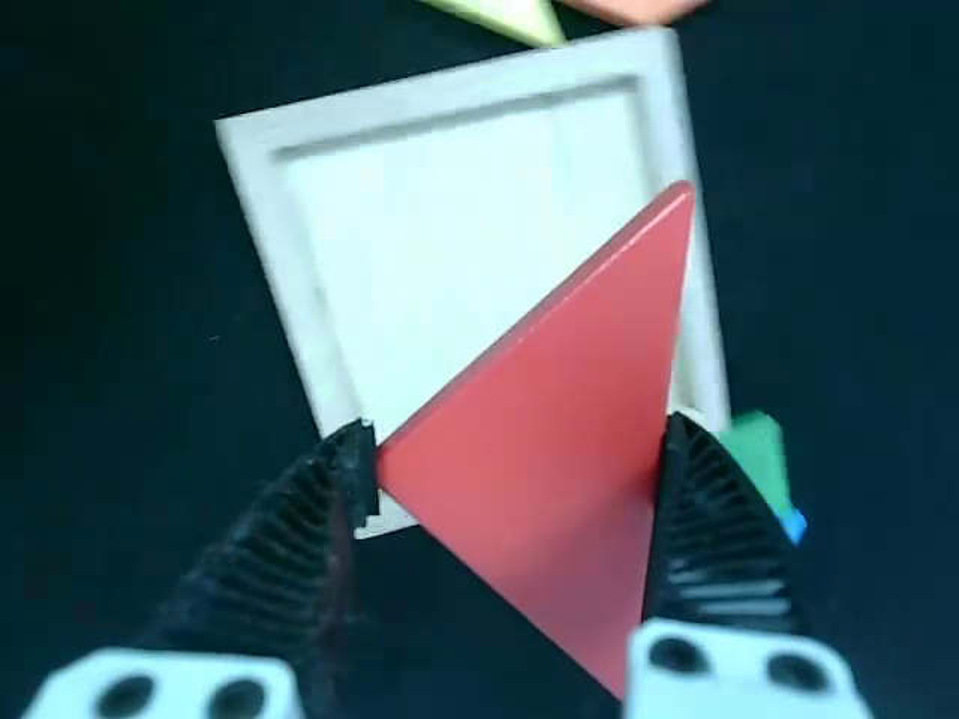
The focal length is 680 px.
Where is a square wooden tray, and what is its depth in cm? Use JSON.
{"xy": [288, 255], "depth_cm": 18.5}
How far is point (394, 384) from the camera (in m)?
0.200
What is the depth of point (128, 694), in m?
0.071
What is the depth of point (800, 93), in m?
0.208
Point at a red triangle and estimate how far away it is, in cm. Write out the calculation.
Pixel: (555, 511)
Edges: (421, 408), (661, 440)
Apparent size = √((661 − 421)² + (440 − 408)²) = 242 px
Real size ≈ 4.5 cm
Depth = focal length × real size / apparent size = 680 × 4.5 / 242 = 12.6 cm
